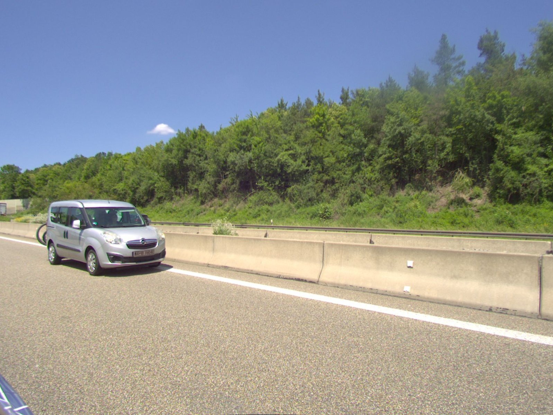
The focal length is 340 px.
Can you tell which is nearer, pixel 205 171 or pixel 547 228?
pixel 547 228

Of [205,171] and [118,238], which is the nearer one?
[118,238]

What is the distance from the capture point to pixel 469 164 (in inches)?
1318

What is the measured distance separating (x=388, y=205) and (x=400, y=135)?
25.5 feet

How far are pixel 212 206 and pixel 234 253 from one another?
4574 centimetres

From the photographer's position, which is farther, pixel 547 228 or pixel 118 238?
pixel 547 228

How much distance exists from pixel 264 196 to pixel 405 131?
18913 mm

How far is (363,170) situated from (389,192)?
14.1ft

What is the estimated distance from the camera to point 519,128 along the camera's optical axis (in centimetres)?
2972

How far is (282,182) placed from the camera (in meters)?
46.5

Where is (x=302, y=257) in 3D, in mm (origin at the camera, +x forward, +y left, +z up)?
(7383, -556, -1038)

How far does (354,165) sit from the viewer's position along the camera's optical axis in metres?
38.8

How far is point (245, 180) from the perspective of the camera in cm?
5002

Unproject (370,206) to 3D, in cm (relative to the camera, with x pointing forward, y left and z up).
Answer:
(3533, -949, 5)

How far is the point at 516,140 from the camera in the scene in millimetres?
29247

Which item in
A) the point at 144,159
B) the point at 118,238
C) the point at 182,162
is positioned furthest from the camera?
the point at 144,159

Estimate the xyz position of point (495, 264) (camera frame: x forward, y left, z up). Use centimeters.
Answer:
(517, -321, -81)

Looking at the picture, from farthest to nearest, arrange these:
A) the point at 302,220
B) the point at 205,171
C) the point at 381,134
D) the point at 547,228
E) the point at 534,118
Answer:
the point at 205,171 > the point at 381,134 > the point at 302,220 > the point at 534,118 > the point at 547,228

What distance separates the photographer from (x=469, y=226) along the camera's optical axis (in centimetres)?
2669

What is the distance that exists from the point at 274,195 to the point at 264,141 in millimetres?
9337

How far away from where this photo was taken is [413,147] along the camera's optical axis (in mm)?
33996

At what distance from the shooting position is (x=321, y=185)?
39.2 meters

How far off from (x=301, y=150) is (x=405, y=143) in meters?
13.3
